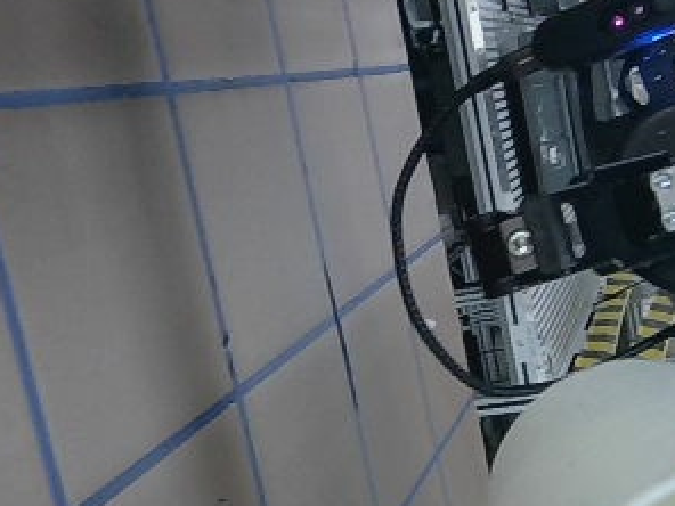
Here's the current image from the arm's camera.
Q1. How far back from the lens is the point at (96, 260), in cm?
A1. Around 68.8 centimetres

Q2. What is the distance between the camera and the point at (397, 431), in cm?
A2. Around 120.3 centimetres

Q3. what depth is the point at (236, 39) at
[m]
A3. Around 0.947 metres

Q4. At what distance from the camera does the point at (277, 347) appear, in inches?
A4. Around 36.5 inches

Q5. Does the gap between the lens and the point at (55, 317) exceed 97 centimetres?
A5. No

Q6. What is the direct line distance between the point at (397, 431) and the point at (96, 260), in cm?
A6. Around 59.5 centimetres

